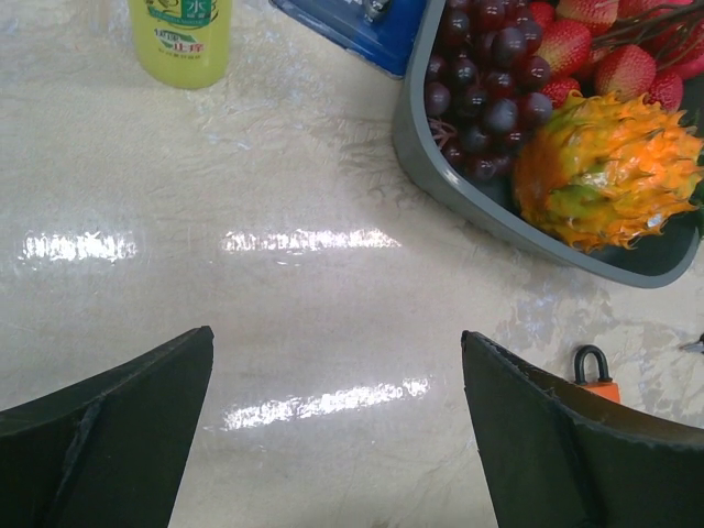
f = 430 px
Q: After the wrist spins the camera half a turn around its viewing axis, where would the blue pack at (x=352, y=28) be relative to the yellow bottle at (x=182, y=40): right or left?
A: left
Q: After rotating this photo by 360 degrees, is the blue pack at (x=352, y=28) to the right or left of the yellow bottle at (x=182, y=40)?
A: right
